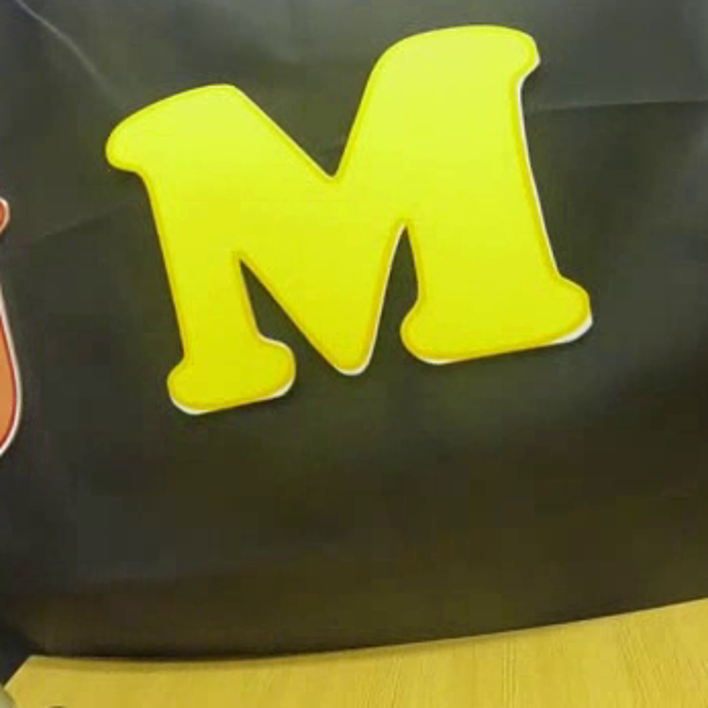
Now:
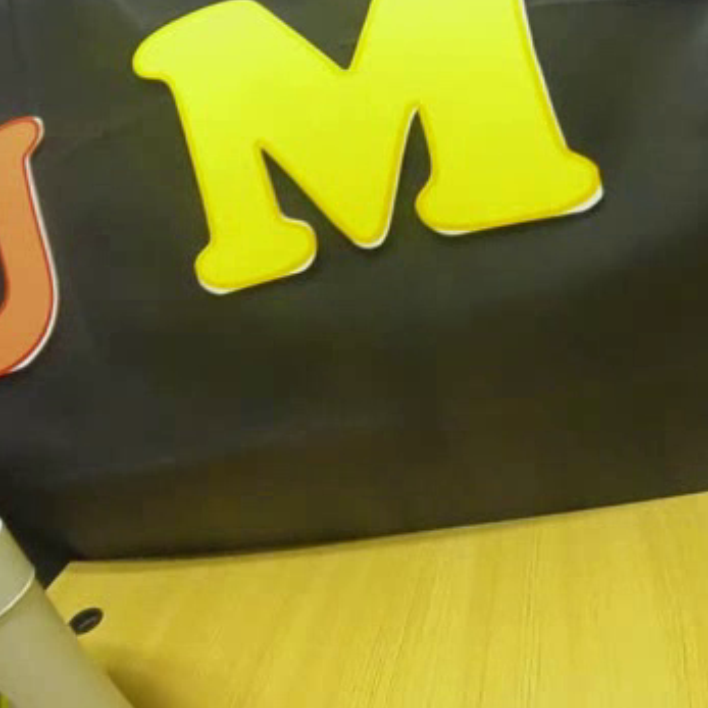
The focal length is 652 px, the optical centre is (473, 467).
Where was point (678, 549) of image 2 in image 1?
[654, 662]
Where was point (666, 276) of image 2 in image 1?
[649, 400]
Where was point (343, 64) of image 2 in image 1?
[330, 169]
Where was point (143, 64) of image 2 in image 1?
[117, 152]
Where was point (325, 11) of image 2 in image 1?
[312, 104]
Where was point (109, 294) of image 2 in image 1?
[75, 400]
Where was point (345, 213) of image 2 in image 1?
[327, 336]
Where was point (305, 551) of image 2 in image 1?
[276, 660]
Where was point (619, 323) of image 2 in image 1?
[601, 447]
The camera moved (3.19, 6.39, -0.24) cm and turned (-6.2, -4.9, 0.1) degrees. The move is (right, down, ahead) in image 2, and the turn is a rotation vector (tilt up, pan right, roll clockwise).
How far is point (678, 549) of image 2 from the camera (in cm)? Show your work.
Same point in image 1: (654, 662)
Lens distortion: too large to triangulate
Estimated depth ≈ 61.4 cm
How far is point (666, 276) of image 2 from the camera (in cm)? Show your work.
Same point in image 1: (649, 400)
Lens distortion: too large to triangulate
Estimated depth ≈ 52.5 cm
